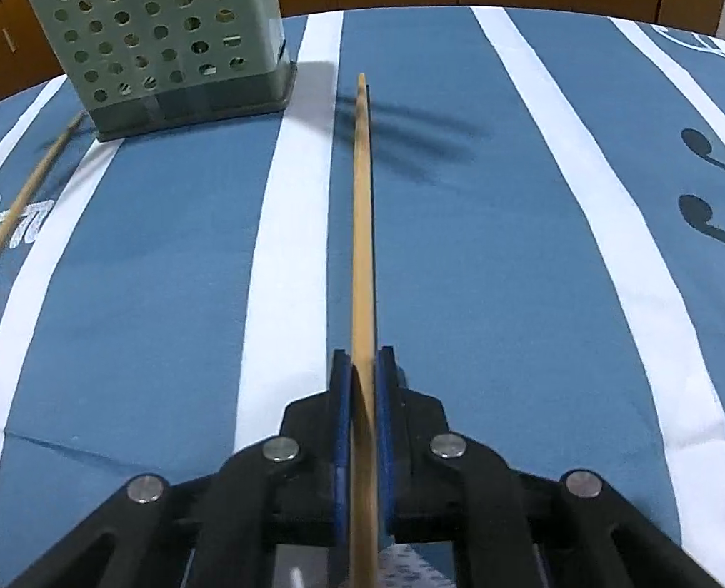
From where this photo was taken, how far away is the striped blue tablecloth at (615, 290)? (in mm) Approx. 142 mm
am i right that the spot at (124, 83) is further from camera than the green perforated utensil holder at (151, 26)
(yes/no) Yes
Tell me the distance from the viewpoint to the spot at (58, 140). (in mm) Approx. 238 mm
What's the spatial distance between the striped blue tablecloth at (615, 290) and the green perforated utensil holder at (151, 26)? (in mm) Approx. 243 mm
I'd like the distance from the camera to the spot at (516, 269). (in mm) Approx. 152 mm
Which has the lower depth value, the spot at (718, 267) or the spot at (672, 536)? The spot at (672, 536)
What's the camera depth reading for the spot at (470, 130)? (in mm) Approx. 200 mm
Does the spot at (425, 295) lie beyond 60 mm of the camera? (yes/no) Yes
